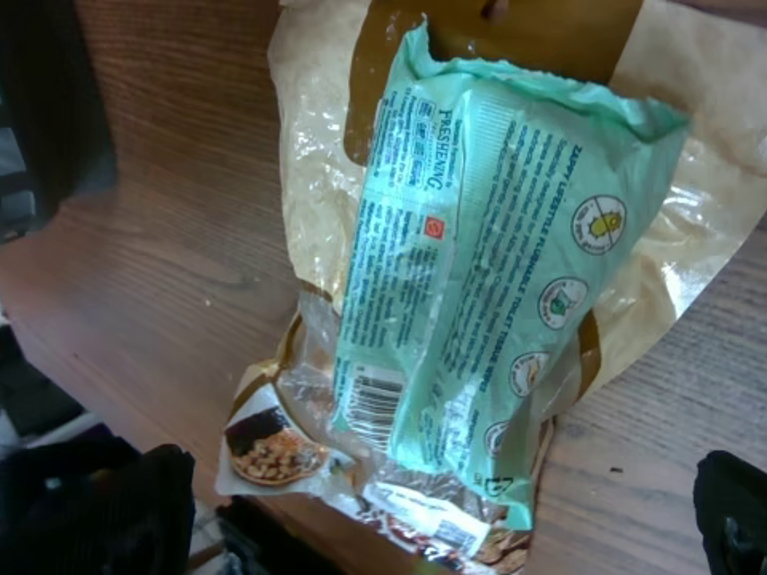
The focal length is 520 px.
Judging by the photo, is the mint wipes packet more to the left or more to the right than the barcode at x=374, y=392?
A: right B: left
A
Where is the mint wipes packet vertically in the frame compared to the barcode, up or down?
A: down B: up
B
